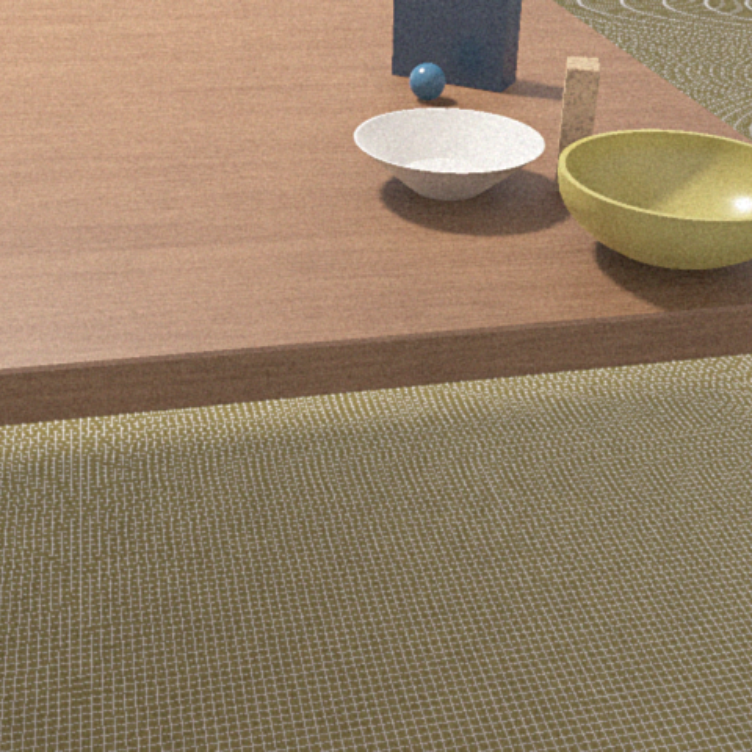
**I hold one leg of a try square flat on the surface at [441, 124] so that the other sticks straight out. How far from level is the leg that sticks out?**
48 degrees

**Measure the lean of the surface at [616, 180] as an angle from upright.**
42 degrees

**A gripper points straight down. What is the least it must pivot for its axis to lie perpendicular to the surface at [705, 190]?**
43 degrees

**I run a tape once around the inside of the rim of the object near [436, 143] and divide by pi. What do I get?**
113 millimetres

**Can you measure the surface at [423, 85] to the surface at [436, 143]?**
125 millimetres

